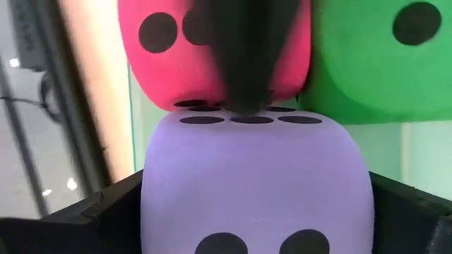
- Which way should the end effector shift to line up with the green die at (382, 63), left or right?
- right
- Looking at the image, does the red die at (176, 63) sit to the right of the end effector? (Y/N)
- N
